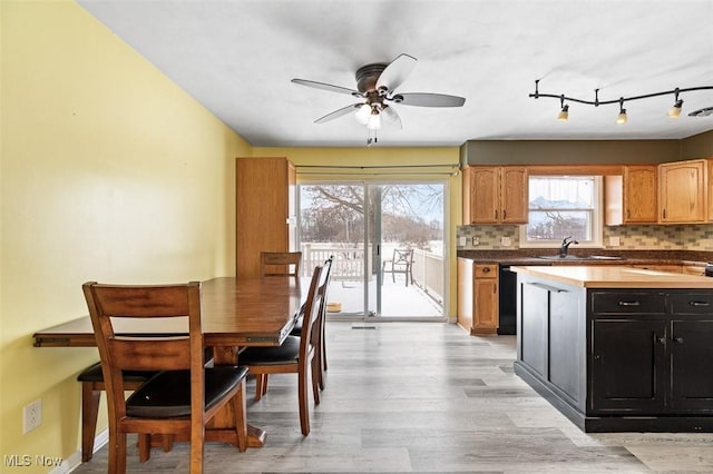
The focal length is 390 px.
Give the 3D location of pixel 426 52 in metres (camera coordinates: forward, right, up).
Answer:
(2.54, 0.45, 1.19)

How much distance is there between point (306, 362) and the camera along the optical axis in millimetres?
2273

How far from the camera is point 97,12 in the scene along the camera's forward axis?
81.8 inches

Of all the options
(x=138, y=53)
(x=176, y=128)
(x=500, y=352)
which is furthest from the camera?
(x=500, y=352)

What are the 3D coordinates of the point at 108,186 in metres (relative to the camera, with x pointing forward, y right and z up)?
(2.25, -1.42, 0.29)

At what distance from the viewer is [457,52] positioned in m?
2.54

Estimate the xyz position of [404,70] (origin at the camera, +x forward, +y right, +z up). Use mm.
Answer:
(2189, 270, 928)

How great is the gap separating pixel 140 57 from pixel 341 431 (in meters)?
2.68

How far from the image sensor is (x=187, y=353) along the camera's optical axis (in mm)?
1534

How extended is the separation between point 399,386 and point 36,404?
2181mm

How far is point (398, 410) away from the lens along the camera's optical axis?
2.60 metres

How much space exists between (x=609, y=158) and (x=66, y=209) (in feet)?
18.1

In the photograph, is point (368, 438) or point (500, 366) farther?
point (500, 366)

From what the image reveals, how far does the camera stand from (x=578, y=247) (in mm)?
5160

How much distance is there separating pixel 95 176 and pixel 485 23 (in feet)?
7.57

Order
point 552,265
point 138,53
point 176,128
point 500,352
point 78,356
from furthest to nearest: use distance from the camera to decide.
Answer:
point 552,265 > point 500,352 > point 176,128 > point 138,53 > point 78,356

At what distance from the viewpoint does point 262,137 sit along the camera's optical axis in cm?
475

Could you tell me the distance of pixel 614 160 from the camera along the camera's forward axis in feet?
16.1

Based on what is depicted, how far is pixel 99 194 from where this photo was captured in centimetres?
217

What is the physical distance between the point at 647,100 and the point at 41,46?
171 inches

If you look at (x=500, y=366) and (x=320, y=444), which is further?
(x=500, y=366)

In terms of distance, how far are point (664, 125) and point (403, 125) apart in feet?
9.33

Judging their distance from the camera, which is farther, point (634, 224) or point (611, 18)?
point (634, 224)
